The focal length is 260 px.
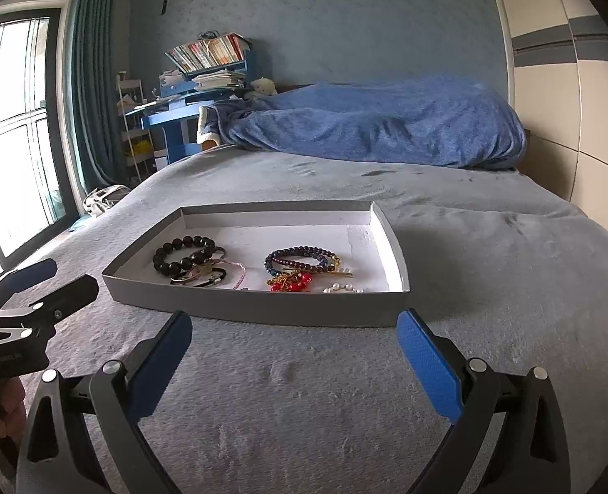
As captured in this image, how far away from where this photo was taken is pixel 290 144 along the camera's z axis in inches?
37.35

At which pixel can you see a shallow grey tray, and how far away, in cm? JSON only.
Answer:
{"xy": [254, 309], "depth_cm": 19.1}

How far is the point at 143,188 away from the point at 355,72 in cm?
151.7

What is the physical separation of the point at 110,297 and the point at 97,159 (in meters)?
1.878

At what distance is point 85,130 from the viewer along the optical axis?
1183mm

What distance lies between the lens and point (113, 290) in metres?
0.206

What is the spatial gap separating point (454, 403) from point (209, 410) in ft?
0.458

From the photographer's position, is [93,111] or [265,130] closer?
[265,130]

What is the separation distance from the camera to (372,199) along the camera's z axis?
1.505ft

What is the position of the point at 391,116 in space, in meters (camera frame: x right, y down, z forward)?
(0.349, -0.507, 0.872)

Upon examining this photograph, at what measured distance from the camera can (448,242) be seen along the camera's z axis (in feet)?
1.004

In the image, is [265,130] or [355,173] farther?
[265,130]

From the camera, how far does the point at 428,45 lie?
1176 mm

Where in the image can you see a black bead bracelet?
(181, 253)

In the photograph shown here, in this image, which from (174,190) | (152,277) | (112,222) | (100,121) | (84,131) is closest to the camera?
(152,277)

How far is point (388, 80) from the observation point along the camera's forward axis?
137.7 centimetres

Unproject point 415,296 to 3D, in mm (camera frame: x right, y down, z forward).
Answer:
(105, 46, 221)

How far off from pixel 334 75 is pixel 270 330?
1.752 metres

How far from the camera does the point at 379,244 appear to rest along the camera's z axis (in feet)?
0.940

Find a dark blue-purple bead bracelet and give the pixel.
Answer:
(299,259)
